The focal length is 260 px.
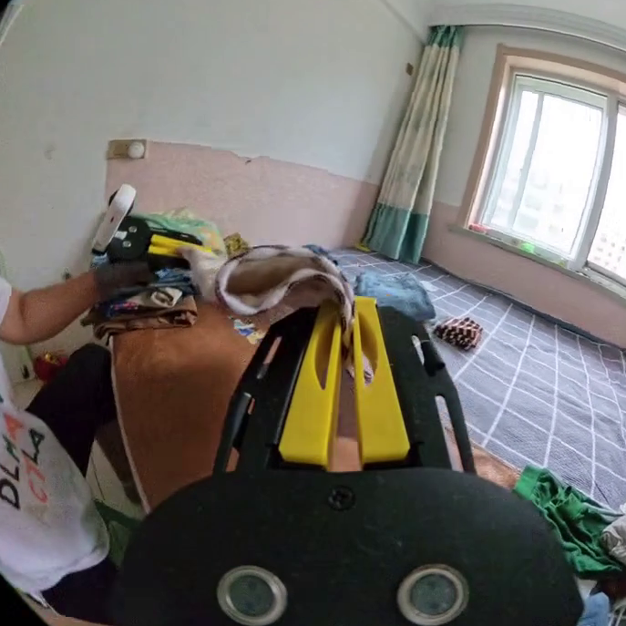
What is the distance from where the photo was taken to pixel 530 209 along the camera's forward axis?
154.1cm

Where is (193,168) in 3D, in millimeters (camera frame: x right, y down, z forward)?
(-677, -763, 1206)

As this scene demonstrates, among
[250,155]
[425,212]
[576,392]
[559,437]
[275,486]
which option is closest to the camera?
[275,486]

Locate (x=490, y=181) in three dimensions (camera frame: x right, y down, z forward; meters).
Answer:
(1.465, -1.129, 1.649)

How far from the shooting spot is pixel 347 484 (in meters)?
0.05

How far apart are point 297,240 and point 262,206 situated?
15.41 inches

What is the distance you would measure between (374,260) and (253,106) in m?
1.38

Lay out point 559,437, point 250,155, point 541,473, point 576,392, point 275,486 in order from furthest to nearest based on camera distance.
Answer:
point 250,155
point 576,392
point 559,437
point 541,473
point 275,486

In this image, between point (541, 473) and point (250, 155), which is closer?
point (541, 473)

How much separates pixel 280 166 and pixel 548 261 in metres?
1.98

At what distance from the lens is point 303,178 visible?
1.64 meters

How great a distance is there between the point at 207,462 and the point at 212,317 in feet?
1.81

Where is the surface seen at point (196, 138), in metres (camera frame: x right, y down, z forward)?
(-0.663, -0.906, 1.127)

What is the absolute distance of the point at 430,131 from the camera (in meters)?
1.62

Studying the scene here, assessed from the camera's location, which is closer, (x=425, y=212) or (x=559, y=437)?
(x=559, y=437)

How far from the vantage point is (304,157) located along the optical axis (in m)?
1.56

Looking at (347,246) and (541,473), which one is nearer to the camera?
(541,473)

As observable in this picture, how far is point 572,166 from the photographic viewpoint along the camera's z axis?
1143 mm

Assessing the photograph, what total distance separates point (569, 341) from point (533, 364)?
2.222ft

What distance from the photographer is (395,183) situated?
1.92 meters

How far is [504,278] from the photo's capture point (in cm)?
159.3

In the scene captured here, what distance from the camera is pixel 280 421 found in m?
0.07

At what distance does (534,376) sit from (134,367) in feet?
4.74
